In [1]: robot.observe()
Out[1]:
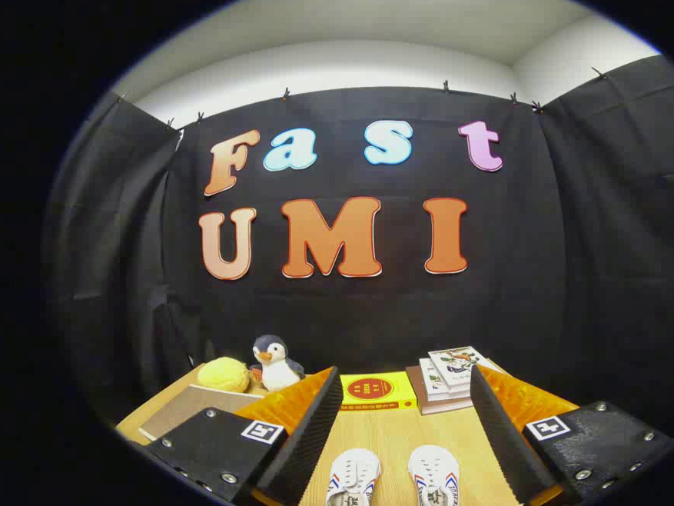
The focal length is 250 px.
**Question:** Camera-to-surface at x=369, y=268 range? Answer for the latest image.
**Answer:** 0.900 metres

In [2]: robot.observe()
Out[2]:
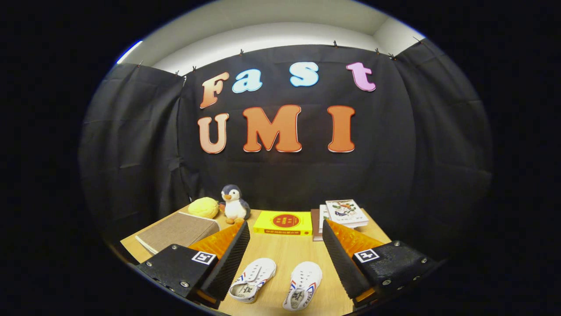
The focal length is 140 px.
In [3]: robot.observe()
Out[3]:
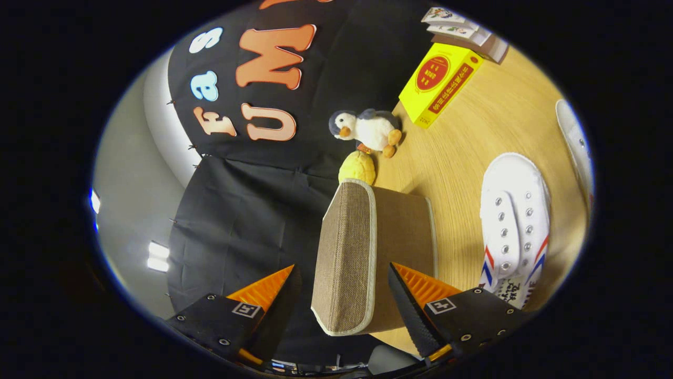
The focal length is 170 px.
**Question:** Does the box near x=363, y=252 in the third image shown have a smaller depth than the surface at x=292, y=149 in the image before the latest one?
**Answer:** yes

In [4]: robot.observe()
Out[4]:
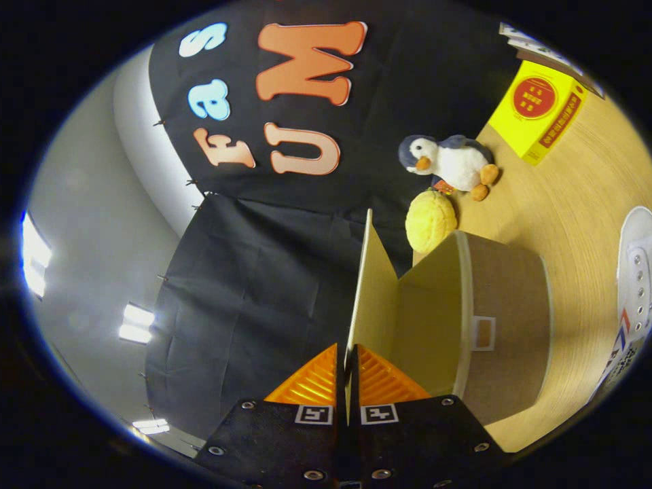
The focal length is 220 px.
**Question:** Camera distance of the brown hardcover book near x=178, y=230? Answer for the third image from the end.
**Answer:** 0.322 metres

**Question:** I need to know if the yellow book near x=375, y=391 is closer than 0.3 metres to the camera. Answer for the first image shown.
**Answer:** no

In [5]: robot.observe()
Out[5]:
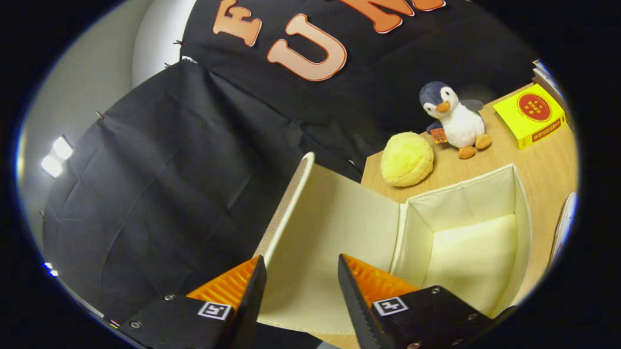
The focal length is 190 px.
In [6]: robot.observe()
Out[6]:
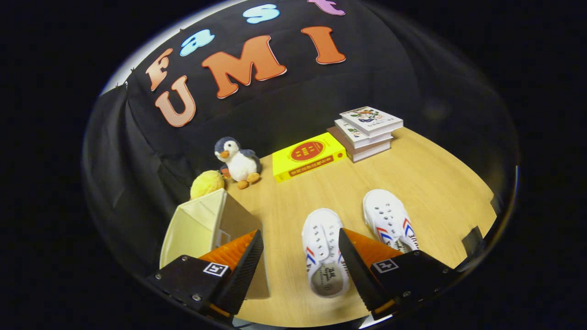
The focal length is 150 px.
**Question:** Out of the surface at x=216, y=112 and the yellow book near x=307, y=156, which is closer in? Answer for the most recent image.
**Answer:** the yellow book near x=307, y=156

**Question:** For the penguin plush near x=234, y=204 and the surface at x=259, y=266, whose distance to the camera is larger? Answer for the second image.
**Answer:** the penguin plush near x=234, y=204

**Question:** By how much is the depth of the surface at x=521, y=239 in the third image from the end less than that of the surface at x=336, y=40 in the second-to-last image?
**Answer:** 0.280 metres

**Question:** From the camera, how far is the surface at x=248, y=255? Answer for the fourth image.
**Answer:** 1.188 metres

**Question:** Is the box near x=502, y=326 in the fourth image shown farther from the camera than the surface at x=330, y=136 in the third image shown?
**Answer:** no

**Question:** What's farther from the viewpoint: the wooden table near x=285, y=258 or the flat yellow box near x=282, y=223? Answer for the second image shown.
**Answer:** the flat yellow box

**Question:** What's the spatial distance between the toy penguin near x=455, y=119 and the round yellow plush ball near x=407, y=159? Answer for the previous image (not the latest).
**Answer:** 0.188 metres

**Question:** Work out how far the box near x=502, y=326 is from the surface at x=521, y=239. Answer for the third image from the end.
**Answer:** 0.228 metres

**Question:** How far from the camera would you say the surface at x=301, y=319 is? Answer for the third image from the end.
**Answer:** 1.012 metres

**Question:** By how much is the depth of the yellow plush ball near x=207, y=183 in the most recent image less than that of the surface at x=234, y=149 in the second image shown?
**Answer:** 0.413 metres

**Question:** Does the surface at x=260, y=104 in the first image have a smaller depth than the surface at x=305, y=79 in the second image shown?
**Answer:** no

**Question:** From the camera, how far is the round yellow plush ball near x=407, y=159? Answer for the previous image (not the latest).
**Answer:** 0.463 metres

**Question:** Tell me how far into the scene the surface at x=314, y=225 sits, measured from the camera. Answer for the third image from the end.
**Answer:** 1.228 metres

